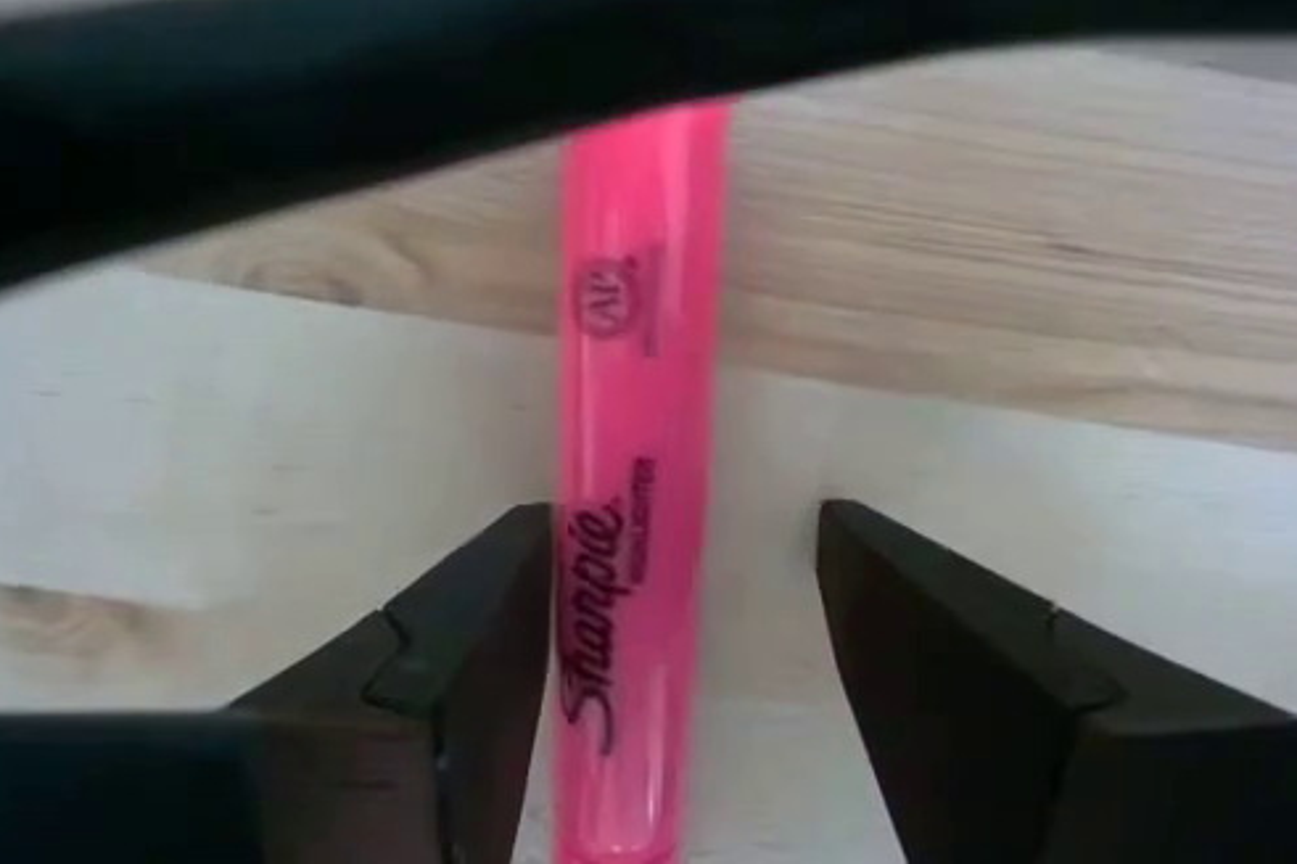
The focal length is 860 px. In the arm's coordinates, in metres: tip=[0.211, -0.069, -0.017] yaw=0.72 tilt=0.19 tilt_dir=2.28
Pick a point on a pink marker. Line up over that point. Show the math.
Pink marker: at (648, 162)
Where the gripper would land: (695, 546)
Error right in the picture ≈ -0.007 m
Error up in the picture ≈ 0.047 m
Picture right, in the arm's axes = (cos(yaw), sin(yaw)) = (cos(0.72), sin(0.72)) = (0.752, 0.659)
Picture up, in the arm's axes = (-sin(yaw), cos(yaw)) = (-0.659, 0.752)
Move = error right × picture right + error up × picture up = -0.007 × (0.752, 0.659) + 0.047 × (-0.659, 0.752) = (-0.036, 0.031) m
Goal = tip + move = (0.211, -0.069) + (-0.036, 0.031) = (0.175, -0.038) m
Distance to move = √((-0.036)² + 0.031²) = 0.048 m
Lined up before moving (within 0.02 m)? 0.048 ≥ 0.02, so no
